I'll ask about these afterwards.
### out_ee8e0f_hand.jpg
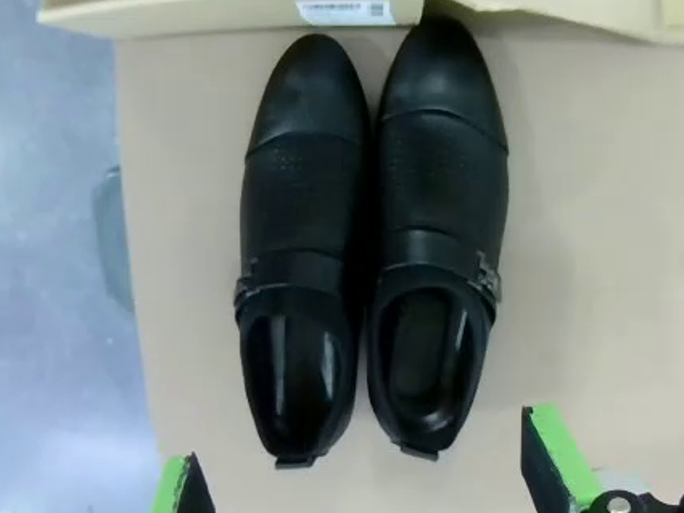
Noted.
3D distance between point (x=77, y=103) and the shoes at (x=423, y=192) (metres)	1.250
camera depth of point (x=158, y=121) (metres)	0.404
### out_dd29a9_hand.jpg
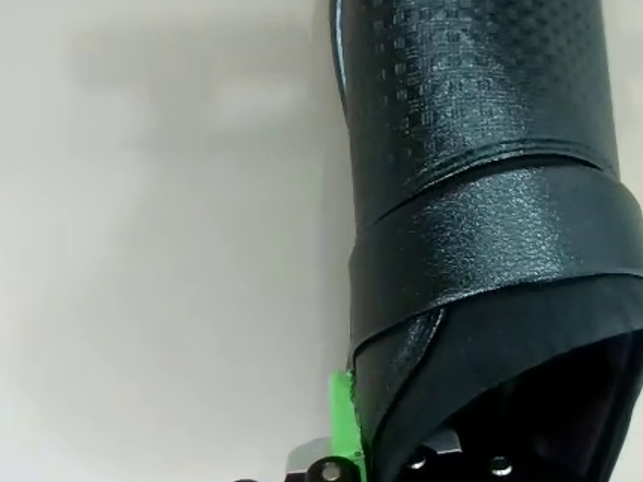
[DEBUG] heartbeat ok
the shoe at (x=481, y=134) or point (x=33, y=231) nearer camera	shoe at (x=481, y=134)
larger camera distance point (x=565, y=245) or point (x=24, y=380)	point (x=24, y=380)
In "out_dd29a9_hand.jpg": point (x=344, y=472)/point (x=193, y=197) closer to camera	point (x=344, y=472)
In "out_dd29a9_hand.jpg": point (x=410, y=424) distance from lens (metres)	0.097
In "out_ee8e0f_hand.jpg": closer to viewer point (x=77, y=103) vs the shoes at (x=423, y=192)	shoes at (x=423, y=192)
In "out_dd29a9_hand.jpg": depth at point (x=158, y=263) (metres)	0.194
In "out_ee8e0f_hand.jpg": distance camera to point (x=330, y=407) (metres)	0.352
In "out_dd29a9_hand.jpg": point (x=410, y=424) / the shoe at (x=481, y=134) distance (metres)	0.063
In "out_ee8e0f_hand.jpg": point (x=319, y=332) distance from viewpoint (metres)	0.340
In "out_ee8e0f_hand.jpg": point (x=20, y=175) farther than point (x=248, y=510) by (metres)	0.896
